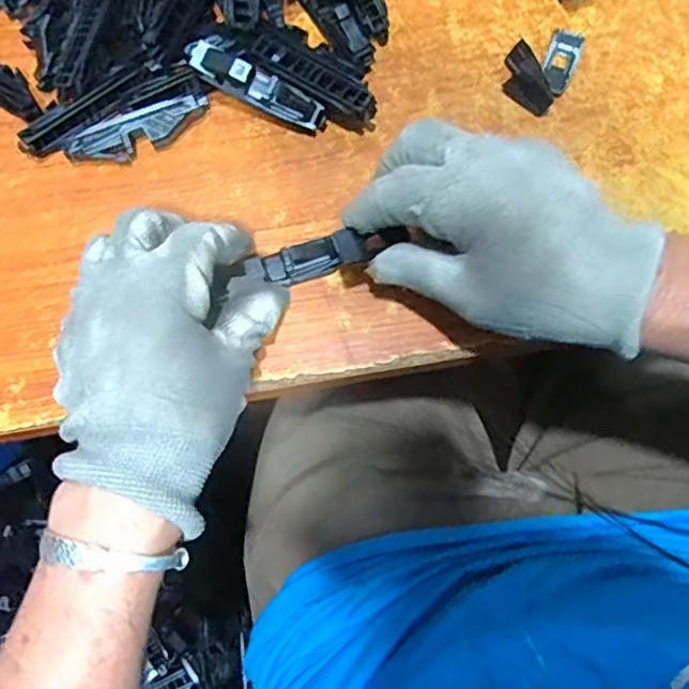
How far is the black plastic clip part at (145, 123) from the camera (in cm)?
34.4
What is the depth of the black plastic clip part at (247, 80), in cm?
34.0
